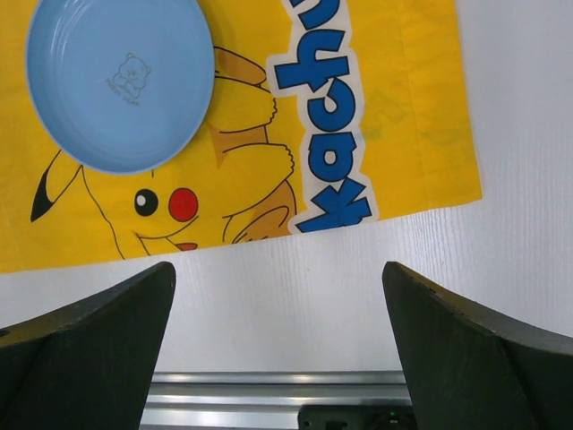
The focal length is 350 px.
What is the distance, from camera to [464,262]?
12.84 inches

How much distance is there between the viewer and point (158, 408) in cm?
41.7

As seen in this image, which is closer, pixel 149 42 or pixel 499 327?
pixel 499 327

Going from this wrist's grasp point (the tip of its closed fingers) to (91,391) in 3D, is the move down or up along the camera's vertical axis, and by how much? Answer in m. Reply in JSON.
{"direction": "down", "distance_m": 0.022}

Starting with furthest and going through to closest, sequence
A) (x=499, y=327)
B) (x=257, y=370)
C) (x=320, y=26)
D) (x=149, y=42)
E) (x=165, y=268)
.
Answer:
(x=257, y=370), (x=149, y=42), (x=320, y=26), (x=165, y=268), (x=499, y=327)

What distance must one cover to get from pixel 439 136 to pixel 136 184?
0.997 ft

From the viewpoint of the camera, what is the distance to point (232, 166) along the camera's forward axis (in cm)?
34.9

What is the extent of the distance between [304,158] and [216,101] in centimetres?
10.2

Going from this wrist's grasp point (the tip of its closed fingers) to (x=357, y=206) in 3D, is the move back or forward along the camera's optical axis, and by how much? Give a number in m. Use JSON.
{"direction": "forward", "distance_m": 0.185}

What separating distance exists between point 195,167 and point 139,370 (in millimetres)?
267

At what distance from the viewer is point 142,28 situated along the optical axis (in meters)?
0.340

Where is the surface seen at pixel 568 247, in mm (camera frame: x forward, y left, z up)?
(309, -251, -26)

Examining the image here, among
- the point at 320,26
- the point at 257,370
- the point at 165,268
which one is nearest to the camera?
the point at 165,268

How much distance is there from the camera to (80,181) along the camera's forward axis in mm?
383

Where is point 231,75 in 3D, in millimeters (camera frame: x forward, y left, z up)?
(333, 52, 136)

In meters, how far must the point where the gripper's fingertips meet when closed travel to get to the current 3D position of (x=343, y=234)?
0.202

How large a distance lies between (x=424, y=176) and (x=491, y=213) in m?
0.068

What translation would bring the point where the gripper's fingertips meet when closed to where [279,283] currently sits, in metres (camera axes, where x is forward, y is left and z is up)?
(0.214, 0.003, -0.047)

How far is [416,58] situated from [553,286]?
240mm

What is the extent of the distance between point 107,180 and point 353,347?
315mm

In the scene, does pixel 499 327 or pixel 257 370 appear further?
pixel 257 370

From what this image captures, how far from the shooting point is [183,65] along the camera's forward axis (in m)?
0.338

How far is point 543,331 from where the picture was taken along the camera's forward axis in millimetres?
80

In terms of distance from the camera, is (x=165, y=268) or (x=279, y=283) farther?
(x=279, y=283)

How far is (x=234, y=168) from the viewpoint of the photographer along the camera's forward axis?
34.9 cm

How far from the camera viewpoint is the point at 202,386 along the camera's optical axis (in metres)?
0.401

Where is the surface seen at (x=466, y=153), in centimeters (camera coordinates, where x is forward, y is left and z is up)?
(30.8, -15.9, 5.7)
